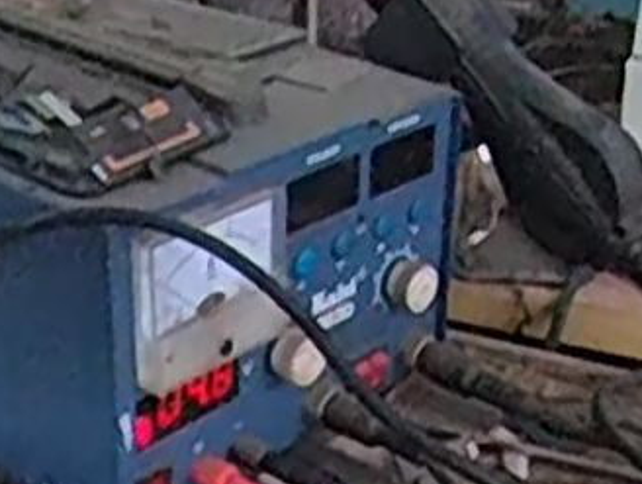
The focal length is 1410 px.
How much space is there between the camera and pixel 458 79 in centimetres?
59.7

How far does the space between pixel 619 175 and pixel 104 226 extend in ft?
0.72

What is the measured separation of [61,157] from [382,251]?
14.6 centimetres

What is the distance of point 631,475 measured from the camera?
20.99 inches

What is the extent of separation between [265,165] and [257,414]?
9.7 centimetres

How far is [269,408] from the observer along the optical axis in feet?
1.76

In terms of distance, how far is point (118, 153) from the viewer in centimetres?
47.2

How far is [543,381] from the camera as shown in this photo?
61.8cm

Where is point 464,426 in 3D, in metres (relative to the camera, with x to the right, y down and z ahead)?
(0.059, 0.075, 0.575)

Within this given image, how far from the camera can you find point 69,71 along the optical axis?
21.45 inches

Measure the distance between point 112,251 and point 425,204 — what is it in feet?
0.54

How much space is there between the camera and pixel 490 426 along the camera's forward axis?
572mm

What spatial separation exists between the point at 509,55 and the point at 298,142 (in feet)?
0.39

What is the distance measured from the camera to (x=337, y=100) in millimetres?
550

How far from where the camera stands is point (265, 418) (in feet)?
1.75

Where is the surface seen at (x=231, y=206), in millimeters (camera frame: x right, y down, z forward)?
(-30, -12, 486)

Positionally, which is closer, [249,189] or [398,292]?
[249,189]

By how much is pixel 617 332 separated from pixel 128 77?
30.0 cm

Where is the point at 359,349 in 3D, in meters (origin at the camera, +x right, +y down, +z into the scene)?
(0.016, 0.044, 0.574)
